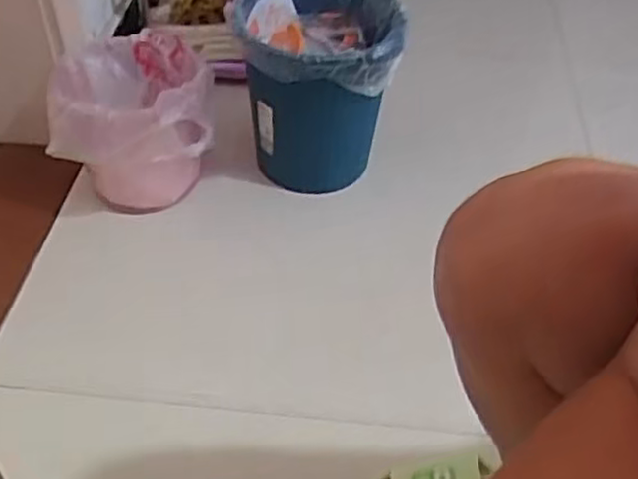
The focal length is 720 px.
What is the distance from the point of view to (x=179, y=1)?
1.291 meters

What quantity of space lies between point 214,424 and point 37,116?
0.799m

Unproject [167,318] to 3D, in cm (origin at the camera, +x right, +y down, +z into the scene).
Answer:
(-21.6, 11.3, 102.4)

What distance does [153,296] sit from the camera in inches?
40.57

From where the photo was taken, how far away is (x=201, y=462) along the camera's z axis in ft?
2.562

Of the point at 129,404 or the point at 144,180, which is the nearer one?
the point at 129,404

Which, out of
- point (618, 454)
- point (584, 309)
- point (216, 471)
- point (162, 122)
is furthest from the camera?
point (162, 122)

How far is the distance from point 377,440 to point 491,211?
1.567 feet

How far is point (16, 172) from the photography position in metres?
1.155

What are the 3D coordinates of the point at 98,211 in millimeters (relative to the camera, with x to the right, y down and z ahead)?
(-324, -41, 1054)

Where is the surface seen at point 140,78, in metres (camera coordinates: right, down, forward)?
(-0.269, -0.242, 1.077)

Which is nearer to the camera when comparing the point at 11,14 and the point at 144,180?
the point at 144,180

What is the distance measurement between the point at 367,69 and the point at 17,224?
62.3cm

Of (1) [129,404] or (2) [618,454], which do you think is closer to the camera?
(2) [618,454]

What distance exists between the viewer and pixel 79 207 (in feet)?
3.439

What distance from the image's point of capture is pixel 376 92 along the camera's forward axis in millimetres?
969

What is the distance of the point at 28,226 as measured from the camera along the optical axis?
3.794 feet

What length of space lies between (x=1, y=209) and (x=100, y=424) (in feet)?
1.621

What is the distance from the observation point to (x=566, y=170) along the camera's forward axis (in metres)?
0.392

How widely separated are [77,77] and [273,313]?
443 mm

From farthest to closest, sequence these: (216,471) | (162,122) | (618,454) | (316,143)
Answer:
(316,143) → (162,122) → (216,471) → (618,454)

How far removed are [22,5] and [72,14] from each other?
0.272 m

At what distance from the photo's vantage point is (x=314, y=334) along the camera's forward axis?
993 mm
